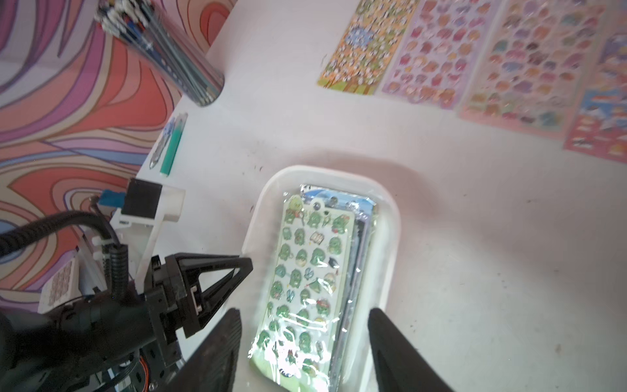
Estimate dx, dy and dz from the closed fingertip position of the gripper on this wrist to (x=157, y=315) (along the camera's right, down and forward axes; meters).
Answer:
(-0.123, 0.043, 0.088)

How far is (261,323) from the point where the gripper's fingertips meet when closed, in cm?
21.2

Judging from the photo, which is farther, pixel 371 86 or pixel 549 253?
pixel 371 86

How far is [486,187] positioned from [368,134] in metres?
0.152

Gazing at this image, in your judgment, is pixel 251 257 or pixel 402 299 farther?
pixel 251 257

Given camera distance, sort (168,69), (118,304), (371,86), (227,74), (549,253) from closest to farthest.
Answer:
(118,304), (549,253), (371,86), (168,69), (227,74)

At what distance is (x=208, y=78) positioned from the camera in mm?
440

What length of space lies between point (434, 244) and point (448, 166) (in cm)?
9.0

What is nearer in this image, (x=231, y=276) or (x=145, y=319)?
(x=145, y=319)

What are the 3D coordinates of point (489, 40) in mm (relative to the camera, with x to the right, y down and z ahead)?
(245, -191, 290)

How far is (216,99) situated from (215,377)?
49.6cm

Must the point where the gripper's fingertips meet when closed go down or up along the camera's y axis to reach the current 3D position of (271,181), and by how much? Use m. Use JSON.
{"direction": "up", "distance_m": 0.068}

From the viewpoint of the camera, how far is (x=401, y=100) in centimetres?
31.3

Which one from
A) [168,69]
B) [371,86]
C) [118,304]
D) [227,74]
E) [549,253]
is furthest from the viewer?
[227,74]

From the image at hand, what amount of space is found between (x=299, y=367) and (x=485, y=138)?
32.8 centimetres

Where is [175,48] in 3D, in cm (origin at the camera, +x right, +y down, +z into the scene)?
(-22.4, -23.7, 38.1)

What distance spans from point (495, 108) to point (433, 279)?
8.16 inches

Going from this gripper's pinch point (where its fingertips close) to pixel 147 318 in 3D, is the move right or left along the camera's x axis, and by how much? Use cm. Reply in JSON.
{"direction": "left", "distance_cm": 13.9}

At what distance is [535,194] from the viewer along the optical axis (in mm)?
231

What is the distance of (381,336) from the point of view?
8.0 cm

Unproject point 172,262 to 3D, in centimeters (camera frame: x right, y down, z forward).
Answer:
(-13.4, 6.3, 22.3)

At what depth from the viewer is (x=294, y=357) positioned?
9.81 inches

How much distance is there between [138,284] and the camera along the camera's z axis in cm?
19.7

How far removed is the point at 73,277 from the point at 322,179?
0.565 metres

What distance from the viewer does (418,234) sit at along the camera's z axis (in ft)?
0.854

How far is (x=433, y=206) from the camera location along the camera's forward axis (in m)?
0.262

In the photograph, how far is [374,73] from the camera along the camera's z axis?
34.1 cm
